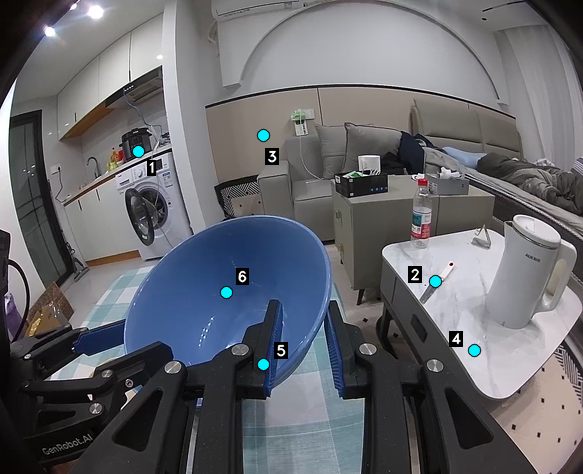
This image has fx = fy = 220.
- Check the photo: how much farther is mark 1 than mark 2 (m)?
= 0.828
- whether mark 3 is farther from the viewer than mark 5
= Yep.
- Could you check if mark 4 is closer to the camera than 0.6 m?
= Yep.
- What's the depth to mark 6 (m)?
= 0.202
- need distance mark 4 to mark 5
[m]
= 0.452
